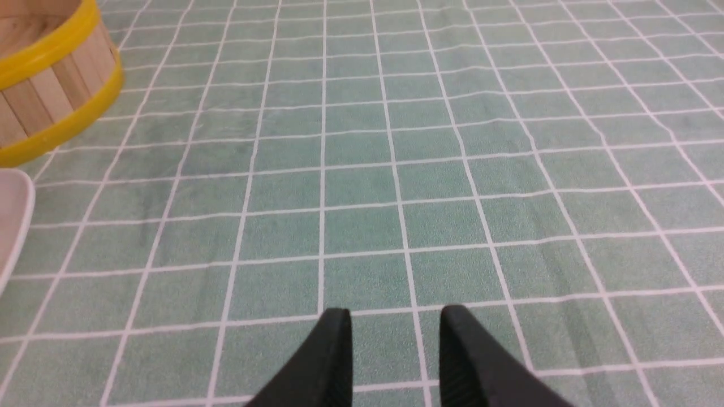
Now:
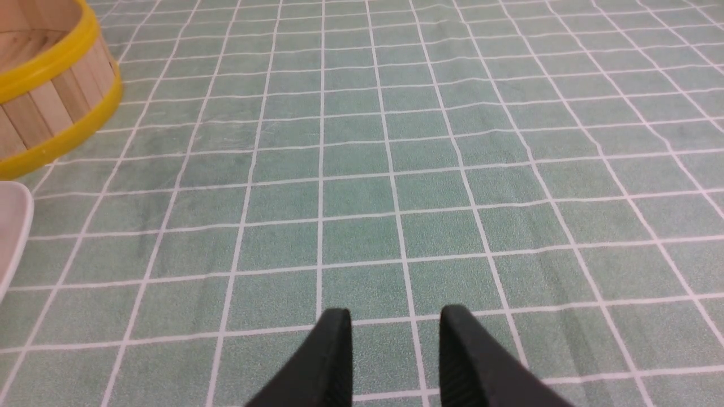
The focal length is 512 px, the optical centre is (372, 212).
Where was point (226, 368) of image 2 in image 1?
[228, 358]
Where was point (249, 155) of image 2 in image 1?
[250, 143]
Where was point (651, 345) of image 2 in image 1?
[652, 336]
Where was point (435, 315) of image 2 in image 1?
[437, 306]
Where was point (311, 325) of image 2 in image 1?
[312, 318]
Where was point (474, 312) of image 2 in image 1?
[475, 304]
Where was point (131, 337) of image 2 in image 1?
[133, 326]
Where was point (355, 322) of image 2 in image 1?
[357, 313]
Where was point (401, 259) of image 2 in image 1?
[403, 249]
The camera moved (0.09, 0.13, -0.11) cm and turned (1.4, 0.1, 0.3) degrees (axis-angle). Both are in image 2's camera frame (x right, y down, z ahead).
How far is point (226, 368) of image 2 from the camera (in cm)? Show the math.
In image 1: (228, 358)
Lens distortion: small
Without the rotation = (228, 358) rotated by (-1.4, -0.1, -0.3) degrees = (227, 372)
Shift in y = 372 − 368 = 4 px, too small to triangulate
Depth ≈ 24.4 cm
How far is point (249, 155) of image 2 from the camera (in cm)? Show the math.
In image 1: (250, 143)
Lens distortion: small
Without the rotation = (250, 143) rotated by (-1.4, -0.1, -0.3) degrees = (249, 156)
Shift in y = 156 − 155 = 1 px, too small to triangulate
Depth ≈ 36.9 cm
